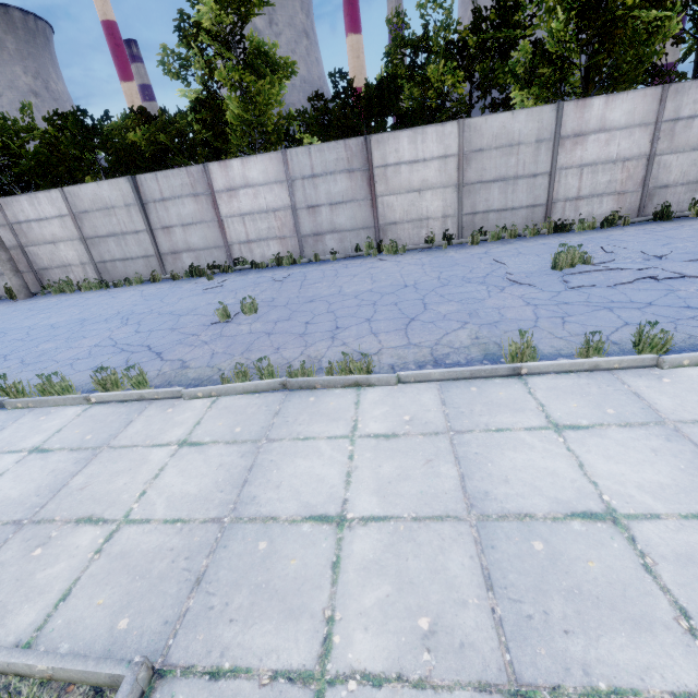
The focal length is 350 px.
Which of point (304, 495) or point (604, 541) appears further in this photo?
point (304, 495)

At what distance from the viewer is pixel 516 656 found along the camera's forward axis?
1.89 m

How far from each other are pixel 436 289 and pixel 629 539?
20.1ft

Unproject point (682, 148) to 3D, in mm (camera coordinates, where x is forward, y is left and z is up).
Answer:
(10773, -10285, 6178)

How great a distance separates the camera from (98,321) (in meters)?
9.45

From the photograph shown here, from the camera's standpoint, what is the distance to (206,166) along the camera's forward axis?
12.4 metres

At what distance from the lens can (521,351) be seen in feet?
14.7

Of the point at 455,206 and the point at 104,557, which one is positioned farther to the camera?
the point at 455,206

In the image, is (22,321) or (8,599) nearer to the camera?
(8,599)

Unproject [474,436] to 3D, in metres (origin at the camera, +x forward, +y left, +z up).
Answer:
(3.46, -1.25, -0.87)

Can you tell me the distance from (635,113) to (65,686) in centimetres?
1609

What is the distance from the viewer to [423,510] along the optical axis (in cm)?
278

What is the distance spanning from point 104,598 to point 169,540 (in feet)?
1.66

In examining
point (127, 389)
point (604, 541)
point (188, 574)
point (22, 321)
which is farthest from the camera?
point (22, 321)

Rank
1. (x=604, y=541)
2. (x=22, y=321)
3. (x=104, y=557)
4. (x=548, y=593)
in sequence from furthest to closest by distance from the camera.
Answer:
(x=22, y=321) > (x=104, y=557) > (x=604, y=541) > (x=548, y=593)

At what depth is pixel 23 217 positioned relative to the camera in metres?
13.7

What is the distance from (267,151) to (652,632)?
1589 cm

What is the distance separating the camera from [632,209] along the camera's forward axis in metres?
11.6

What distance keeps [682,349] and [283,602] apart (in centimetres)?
530

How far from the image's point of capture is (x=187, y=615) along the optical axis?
90.9 inches

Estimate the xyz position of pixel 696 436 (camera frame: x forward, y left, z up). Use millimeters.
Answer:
(3078, -3064, -774)

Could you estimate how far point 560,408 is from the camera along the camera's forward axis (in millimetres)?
3666

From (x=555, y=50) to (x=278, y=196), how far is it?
10.3 meters
